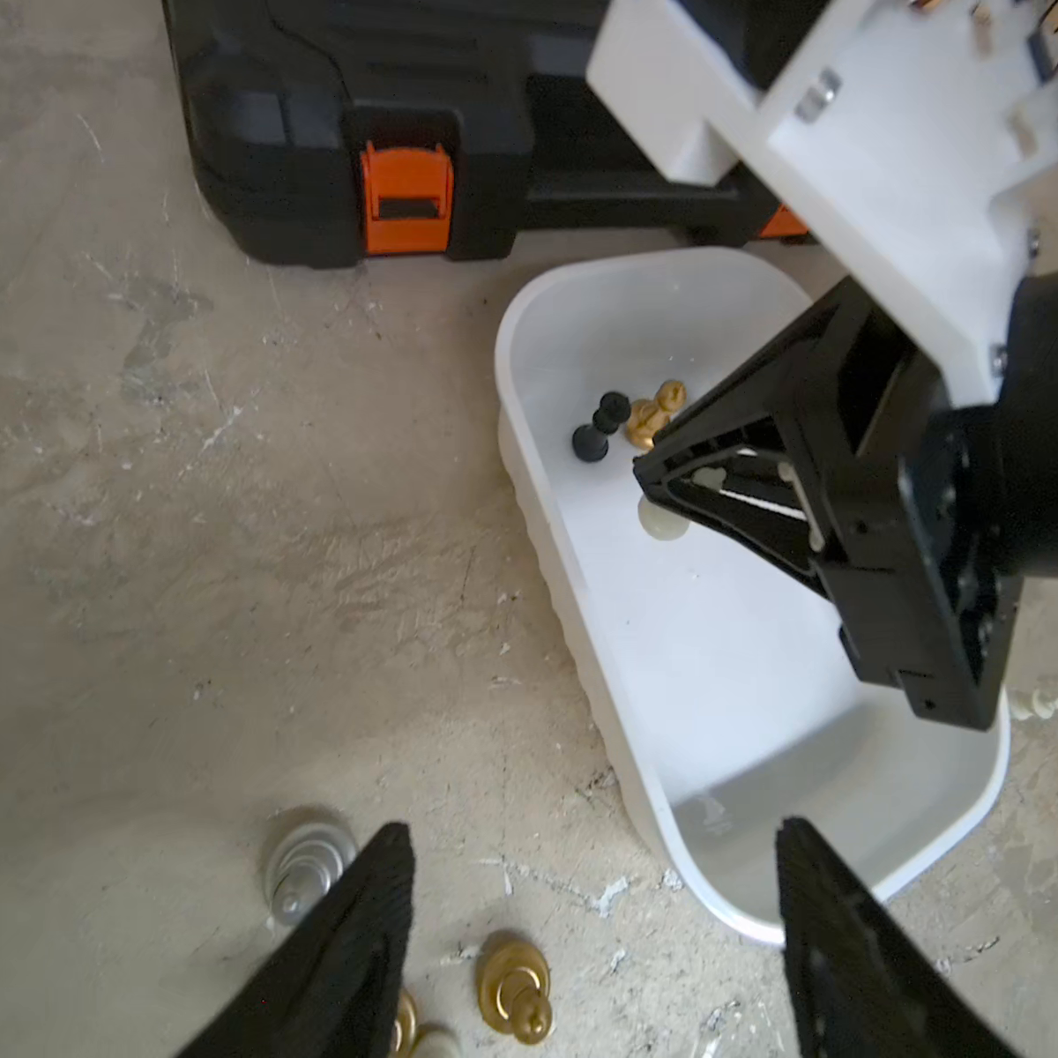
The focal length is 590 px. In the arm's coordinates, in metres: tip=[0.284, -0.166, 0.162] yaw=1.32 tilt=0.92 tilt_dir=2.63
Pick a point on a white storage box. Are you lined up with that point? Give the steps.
White storage box: pixel (747, 733)
Where the gripper would land if it went straight down: (479, 818)
Gap right in the image ~ 0.117 m
Gap up in the image ~ 0.032 m
Image right, in the arm's axes = (cos(yaw), sin(yaw)) = (cos(1.32), sin(1.32)) = (0.248, 0.969)
Image up, in the arm's axes = (-sin(yaw), cos(yaw)) = (-0.969, 0.248)
Move = gap right * image right + gap up * image up = 0.117 * (0.248, 0.969) + 0.032 * (-0.969, 0.248) = (-0.002, 0.121) m
Target = tip + move = (0.284, -0.166) + (-0.002, 0.121) = (0.282, -0.045) m
Length of the move = sqrt((-0.002)**2 + 0.121**2) = 0.121 m
Lined up (within 0.02 m)? 0.121 >= 0.02, so no
